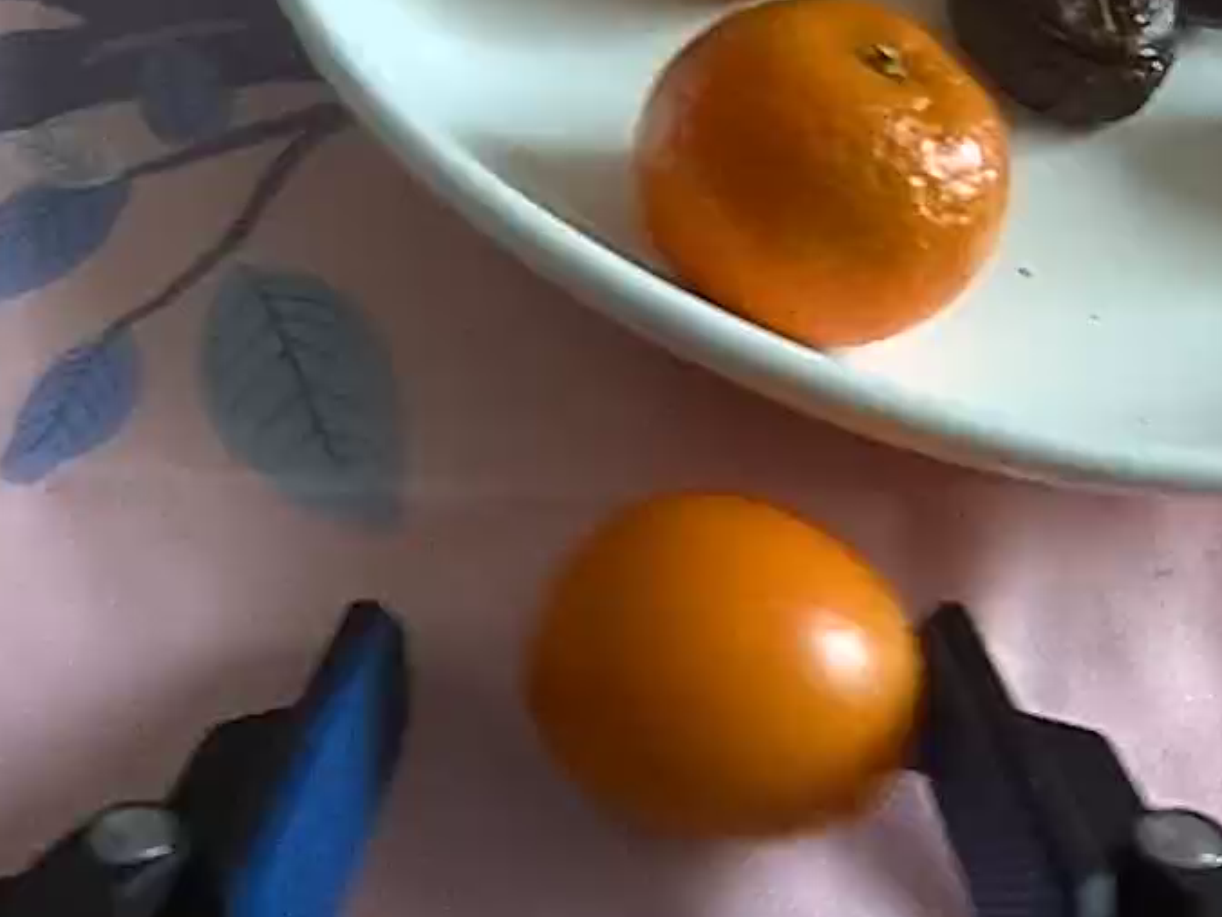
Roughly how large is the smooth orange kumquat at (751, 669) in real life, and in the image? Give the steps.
True size ≈ 3.9 cm
Endpoints: (525, 658), (921, 678)
Size in pixels = √((921 − 525)² + (678 − 658)²) = 397 px
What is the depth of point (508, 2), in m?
0.171
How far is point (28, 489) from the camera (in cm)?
12.8
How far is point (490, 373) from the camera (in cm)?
14.5
